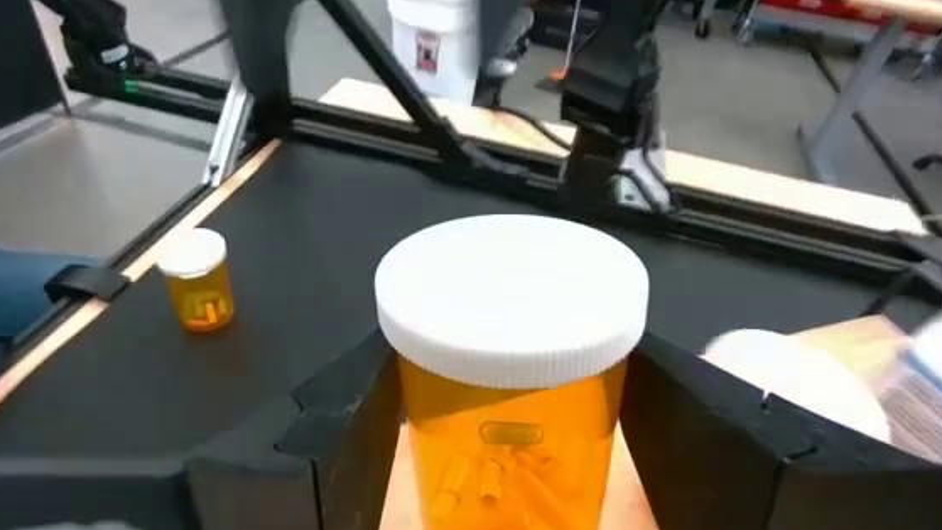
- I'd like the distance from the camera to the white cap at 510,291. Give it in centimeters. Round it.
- The white cap at 510,291 sits about 9 cm away.
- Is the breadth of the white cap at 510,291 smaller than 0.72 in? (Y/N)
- N
